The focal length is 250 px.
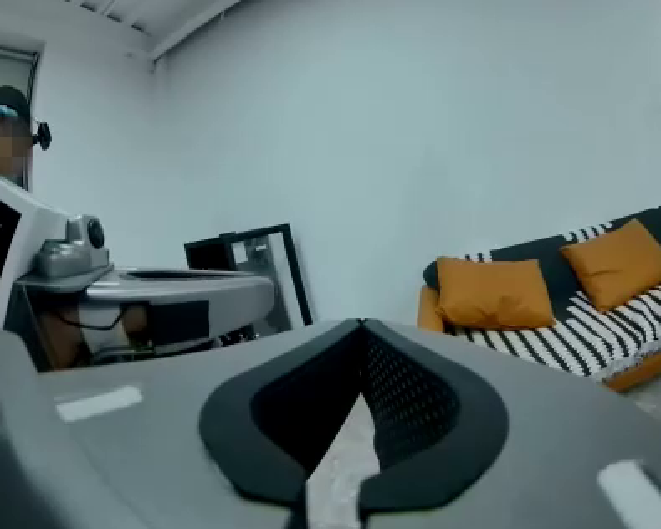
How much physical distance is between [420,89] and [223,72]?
1487 millimetres

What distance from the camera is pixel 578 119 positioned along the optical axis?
811mm

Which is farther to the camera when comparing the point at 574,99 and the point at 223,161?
the point at 223,161

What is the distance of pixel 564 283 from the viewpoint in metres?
0.996

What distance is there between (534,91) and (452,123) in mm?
507

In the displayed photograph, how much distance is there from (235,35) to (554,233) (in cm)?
256.2

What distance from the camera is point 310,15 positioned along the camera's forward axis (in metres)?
1.177

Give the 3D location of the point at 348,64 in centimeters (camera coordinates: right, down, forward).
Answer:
(7.7, -116.4, 119.5)

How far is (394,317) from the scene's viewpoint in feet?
5.044

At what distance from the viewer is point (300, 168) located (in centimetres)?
149.6

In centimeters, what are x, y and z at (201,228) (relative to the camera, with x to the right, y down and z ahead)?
(-103.6, -25.4, 195.7)

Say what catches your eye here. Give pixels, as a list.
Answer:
- black-and-white striped sofa [645, 322]

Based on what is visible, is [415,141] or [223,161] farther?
[223,161]

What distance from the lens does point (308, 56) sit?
4.158ft

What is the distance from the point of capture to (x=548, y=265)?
1.028m

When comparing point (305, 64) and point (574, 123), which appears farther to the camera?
point (305, 64)

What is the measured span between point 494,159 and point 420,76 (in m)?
0.621

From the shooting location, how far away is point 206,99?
1645mm
